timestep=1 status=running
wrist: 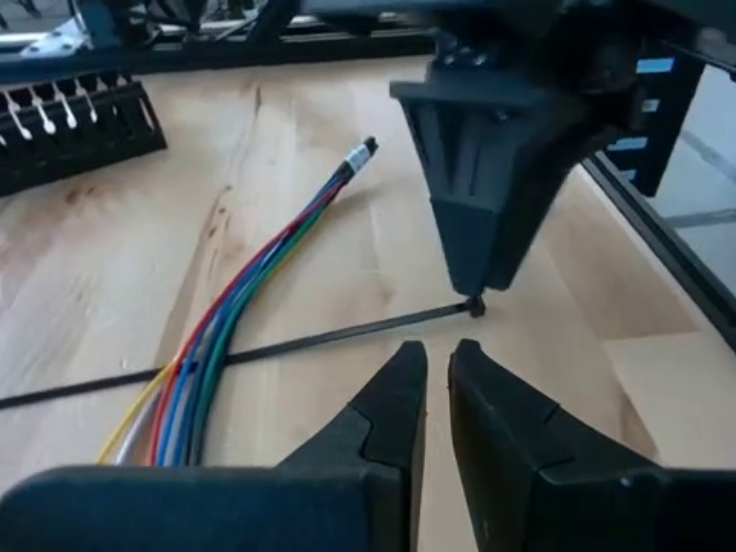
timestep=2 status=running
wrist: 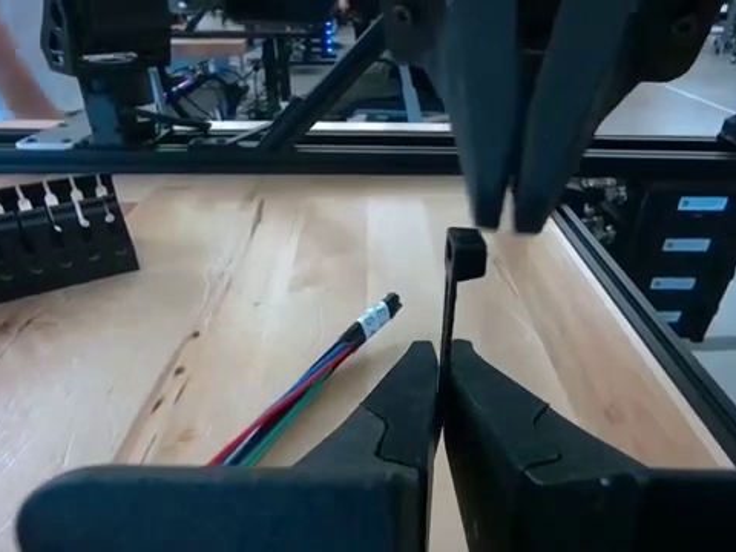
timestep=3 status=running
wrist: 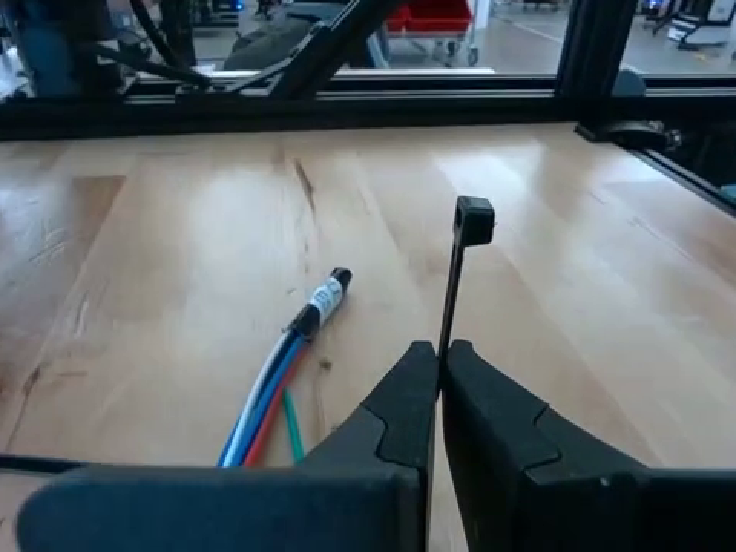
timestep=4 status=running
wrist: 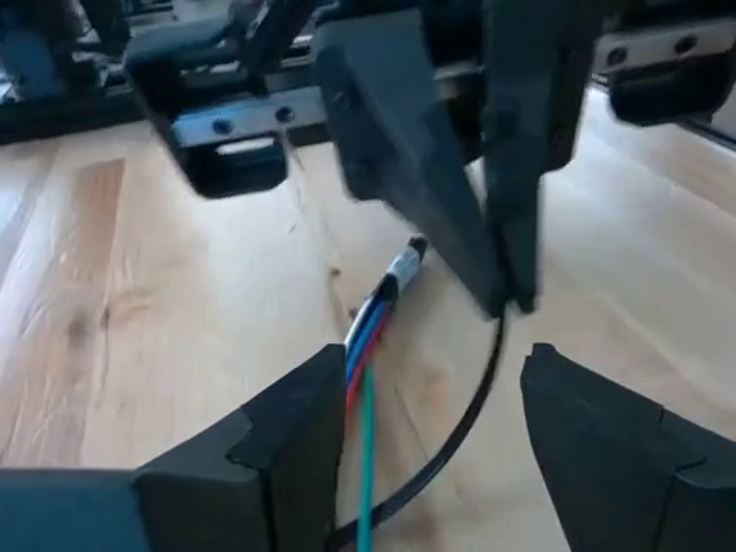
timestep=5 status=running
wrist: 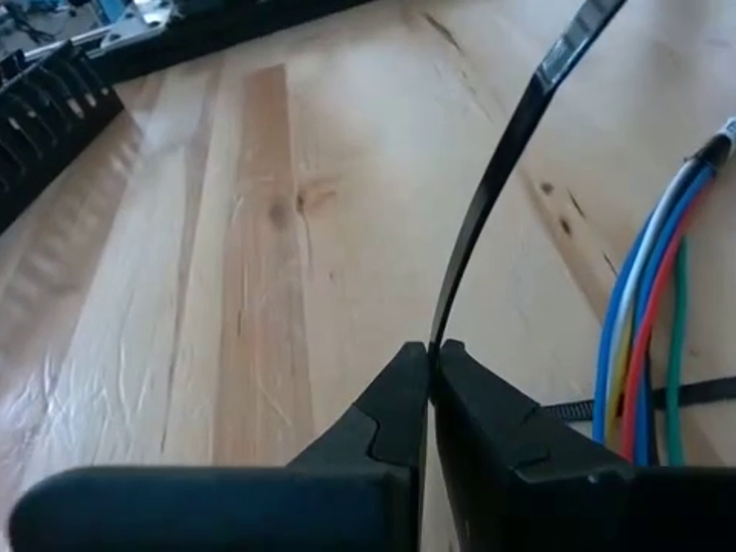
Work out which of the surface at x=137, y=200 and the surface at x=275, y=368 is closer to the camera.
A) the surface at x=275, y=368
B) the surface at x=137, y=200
A)

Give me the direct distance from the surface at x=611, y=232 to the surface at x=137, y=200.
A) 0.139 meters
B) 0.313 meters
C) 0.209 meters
C)

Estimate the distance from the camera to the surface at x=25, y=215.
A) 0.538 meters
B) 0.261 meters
B)

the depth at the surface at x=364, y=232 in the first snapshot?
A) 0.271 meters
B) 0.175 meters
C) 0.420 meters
A)

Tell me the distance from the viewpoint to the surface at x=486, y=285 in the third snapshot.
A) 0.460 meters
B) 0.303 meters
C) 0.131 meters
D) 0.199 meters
D)

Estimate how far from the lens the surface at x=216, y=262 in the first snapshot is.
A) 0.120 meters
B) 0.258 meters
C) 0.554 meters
B)

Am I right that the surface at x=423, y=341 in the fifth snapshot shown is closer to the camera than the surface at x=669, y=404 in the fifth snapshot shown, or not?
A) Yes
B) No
B)

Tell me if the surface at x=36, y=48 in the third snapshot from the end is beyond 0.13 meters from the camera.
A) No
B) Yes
B)

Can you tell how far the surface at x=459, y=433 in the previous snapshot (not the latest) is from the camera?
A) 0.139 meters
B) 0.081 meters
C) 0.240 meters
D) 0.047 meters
A)

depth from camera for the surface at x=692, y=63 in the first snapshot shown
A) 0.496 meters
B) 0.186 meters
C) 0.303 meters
A)

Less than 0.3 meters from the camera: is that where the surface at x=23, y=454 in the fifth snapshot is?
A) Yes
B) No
A)

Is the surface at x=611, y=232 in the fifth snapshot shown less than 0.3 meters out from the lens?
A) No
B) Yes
B)

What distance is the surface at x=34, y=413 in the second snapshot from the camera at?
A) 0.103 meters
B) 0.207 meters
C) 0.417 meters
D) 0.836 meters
B)

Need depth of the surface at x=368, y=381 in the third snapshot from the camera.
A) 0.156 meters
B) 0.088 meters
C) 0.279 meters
A)

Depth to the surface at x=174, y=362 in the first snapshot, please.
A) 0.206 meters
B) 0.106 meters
A)

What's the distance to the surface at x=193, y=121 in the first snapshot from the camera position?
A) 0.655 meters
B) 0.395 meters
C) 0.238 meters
B)

